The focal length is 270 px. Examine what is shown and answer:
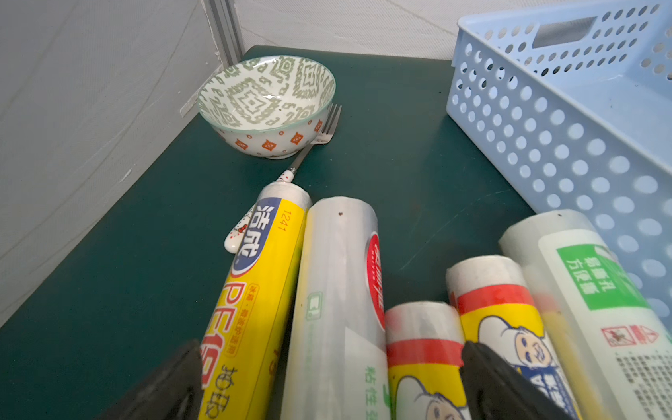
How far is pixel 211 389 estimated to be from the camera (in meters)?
0.116

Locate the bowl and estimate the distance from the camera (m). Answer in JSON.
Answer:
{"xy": [266, 98], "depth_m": 0.296}

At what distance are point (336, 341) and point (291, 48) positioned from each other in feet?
1.406

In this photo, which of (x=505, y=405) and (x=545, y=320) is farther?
(x=545, y=320)

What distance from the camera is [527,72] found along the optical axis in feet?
0.607

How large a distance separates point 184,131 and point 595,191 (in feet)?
1.169

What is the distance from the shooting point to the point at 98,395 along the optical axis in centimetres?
14.7

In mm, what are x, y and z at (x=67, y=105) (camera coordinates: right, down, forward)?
(-250, -92, 248)

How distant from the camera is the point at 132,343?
0.535 feet

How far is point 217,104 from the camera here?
0.264m

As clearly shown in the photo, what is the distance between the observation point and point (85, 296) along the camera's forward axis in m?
0.183

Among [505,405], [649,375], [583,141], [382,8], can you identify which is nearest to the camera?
[505,405]

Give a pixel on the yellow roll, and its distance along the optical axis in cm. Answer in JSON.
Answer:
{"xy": [255, 305], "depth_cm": 13.9}

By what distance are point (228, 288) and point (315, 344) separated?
0.059m

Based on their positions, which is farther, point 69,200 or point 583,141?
point 69,200

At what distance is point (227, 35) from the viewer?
1.406ft

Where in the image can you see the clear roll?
(338,305)

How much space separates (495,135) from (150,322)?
0.290 metres

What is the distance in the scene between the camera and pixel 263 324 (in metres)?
0.137

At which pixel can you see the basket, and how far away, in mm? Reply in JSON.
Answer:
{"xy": [536, 140], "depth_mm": 193}

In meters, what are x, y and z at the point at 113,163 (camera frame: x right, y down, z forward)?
(-0.249, -0.049, 0.299)

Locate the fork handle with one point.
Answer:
[242, 232]
